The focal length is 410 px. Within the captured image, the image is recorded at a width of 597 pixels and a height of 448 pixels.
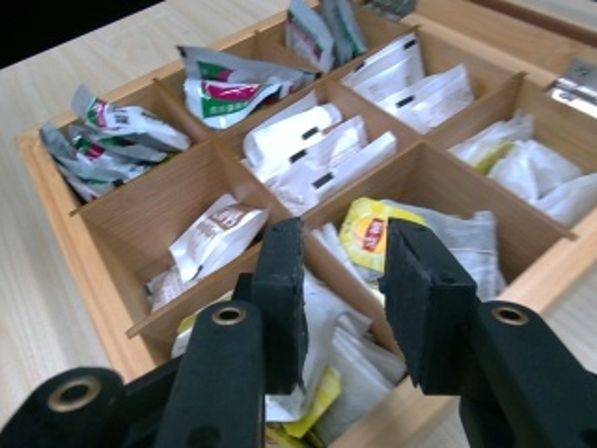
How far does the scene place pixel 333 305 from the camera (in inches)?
5.75

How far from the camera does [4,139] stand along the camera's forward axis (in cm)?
34.8

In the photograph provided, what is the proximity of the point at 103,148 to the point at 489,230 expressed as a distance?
7.22 inches

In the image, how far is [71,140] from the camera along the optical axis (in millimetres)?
222

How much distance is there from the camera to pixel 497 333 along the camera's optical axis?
6.4 centimetres

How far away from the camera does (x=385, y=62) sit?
224mm

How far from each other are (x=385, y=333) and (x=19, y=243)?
0.26 m

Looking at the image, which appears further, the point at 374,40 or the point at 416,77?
the point at 374,40

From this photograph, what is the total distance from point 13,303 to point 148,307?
0.11 m

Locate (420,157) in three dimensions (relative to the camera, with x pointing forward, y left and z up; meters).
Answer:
(0.180, -0.055, 0.030)

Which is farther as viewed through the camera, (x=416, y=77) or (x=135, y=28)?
(x=135, y=28)

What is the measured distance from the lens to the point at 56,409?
55mm

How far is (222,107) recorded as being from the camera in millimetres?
228

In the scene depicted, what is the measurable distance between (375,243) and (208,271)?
0.07 m

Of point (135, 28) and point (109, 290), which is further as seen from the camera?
point (135, 28)

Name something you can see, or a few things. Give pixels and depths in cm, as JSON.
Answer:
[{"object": "yellow bag", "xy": [366, 228], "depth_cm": 16.5}]

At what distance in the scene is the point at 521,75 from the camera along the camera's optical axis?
195 millimetres

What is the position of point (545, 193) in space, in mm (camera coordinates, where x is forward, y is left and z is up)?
(165, -103, 13)
